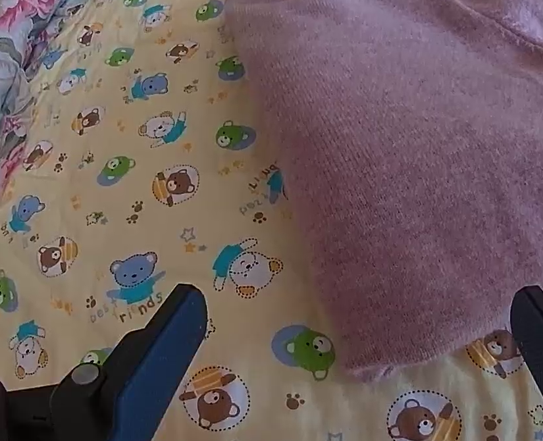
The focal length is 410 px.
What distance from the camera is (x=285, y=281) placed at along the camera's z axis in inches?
7.90

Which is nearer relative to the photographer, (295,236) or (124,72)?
(295,236)

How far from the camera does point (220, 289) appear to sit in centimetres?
20.4

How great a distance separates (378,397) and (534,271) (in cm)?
8.5

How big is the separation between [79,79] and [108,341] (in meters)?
0.244

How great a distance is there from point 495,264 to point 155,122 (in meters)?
0.237

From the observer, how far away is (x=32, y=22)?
338mm

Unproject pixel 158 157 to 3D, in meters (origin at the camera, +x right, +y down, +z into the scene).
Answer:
(-0.077, -0.040, 0.261)

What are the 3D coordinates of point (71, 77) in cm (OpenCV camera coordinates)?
(-19.2, -12.3, 32.8)

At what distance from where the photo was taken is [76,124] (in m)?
0.295

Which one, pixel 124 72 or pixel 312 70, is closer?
pixel 312 70

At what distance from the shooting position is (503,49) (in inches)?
7.94

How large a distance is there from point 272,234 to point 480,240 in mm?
110

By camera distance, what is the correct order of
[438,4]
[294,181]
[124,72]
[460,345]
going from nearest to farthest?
[460,345]
[294,181]
[438,4]
[124,72]

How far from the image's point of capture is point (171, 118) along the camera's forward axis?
11.00 inches

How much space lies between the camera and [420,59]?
19.6 centimetres

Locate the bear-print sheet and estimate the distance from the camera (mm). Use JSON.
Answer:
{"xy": [57, 195], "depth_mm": 258}

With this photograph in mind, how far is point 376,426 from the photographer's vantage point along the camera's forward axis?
15.2 cm
